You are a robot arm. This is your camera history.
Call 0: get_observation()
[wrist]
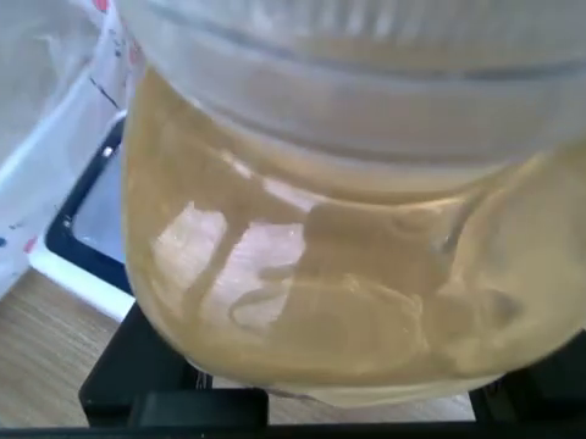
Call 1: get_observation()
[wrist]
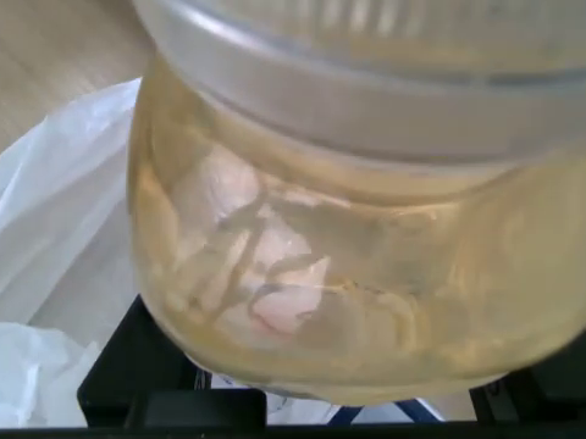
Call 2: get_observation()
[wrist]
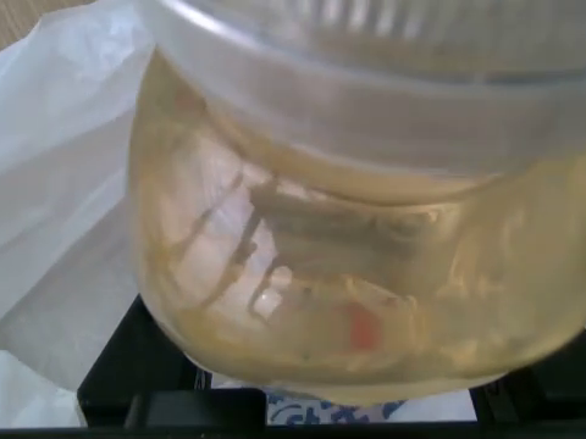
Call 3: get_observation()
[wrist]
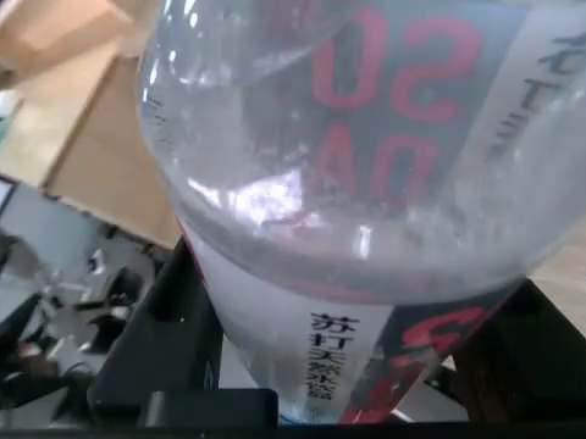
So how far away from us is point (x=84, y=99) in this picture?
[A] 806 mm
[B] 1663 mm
[A] 806 mm
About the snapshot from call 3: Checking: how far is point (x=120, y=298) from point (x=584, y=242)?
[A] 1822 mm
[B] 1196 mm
[A] 1822 mm
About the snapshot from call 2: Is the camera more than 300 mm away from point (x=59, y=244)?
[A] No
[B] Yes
[A] No
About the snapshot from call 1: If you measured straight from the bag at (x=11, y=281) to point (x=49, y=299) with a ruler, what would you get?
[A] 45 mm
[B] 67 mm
[A] 45 mm
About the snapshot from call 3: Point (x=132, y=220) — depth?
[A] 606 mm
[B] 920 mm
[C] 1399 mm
[B] 920 mm
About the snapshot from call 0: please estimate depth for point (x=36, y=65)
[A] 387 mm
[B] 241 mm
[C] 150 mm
[A] 387 mm
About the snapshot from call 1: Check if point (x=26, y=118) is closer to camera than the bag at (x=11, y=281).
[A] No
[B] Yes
[A] No
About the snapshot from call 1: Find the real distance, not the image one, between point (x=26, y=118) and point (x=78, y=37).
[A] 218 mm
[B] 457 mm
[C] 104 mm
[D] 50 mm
[C] 104 mm
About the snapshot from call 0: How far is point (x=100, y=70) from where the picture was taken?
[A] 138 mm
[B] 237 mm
[B] 237 mm
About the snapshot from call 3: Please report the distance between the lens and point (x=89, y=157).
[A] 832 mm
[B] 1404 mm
[A] 832 mm
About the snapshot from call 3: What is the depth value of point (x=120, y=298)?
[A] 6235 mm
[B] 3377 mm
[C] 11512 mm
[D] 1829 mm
[D] 1829 mm
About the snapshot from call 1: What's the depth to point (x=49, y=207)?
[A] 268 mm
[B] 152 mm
[A] 268 mm
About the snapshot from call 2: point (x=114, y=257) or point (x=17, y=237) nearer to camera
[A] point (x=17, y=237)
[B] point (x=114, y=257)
[A] point (x=17, y=237)
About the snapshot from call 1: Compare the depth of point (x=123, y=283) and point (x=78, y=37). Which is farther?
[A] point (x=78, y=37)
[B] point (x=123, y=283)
[A] point (x=78, y=37)
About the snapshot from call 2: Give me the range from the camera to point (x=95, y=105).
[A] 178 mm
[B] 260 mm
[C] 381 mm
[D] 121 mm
[A] 178 mm
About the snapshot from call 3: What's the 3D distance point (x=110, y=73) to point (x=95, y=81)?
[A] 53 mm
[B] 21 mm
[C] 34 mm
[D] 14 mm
[C] 34 mm
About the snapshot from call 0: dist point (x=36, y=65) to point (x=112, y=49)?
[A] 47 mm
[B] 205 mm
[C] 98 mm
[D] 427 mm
[B] 205 mm
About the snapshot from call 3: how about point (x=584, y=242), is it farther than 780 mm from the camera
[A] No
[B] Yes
[A] No
